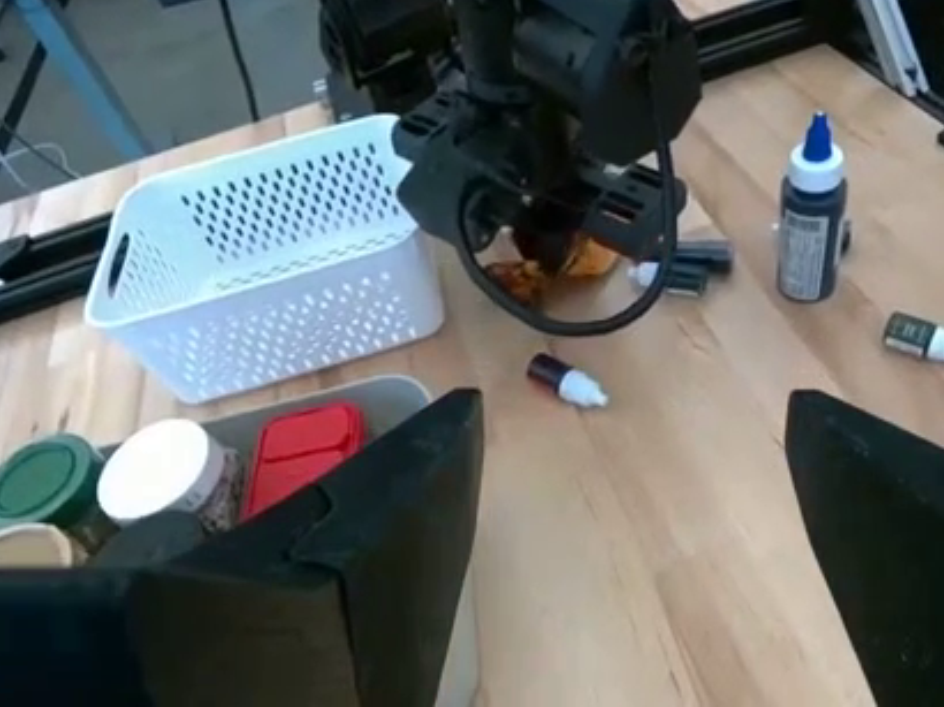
Query: Checking alignment with the basket at x=236, y=300: does the arm go left or right? Tell me briefly.
Result: Looks like left.
Query: What lateral offset do the fingertips have to make up to be aligned with the red-capped container at x=314, y=438? Tell me briefly.
Result: 4.8 inches left.
Query: How far ahead of the fingertips, in the direction they point, is the basket at x=236, y=300? Tell me briefly.
Result: Roughly 11.1 inches.
